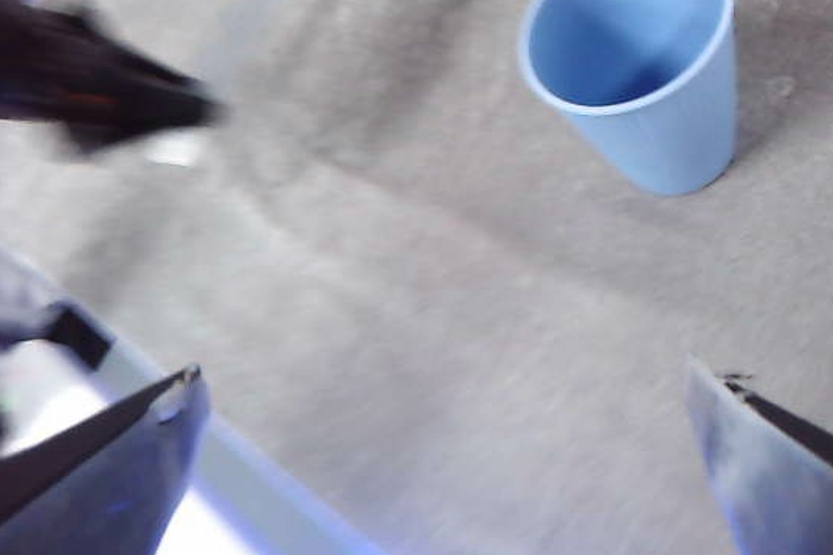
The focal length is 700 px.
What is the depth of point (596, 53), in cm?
33.5
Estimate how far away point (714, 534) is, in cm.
29.2
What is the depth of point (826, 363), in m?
0.294
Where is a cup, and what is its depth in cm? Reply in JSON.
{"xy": [625, 42], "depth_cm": 33.7}
